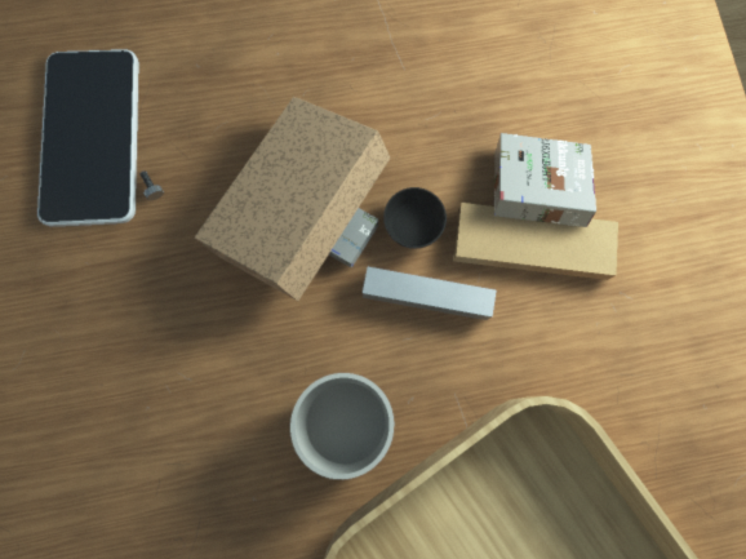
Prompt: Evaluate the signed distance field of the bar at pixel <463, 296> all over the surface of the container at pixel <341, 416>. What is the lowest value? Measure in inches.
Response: 2.5 in

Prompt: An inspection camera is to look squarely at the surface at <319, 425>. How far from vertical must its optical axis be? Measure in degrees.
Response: 0 deg

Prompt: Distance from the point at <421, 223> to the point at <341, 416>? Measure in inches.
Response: 6.6 in

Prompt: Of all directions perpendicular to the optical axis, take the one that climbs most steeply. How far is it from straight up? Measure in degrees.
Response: 79 deg

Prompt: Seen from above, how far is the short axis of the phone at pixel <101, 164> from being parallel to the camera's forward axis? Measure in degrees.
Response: 87 deg

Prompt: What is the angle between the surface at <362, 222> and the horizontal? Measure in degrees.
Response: 0 deg

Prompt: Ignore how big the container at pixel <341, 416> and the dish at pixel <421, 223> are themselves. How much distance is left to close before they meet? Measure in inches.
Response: 4.3 in

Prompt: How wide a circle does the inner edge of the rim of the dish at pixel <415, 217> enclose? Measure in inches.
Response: 1.9 in

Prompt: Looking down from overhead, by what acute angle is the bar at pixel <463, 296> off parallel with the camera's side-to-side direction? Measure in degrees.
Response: 11 deg

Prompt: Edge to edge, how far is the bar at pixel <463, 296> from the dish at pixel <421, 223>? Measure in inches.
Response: 0.9 in

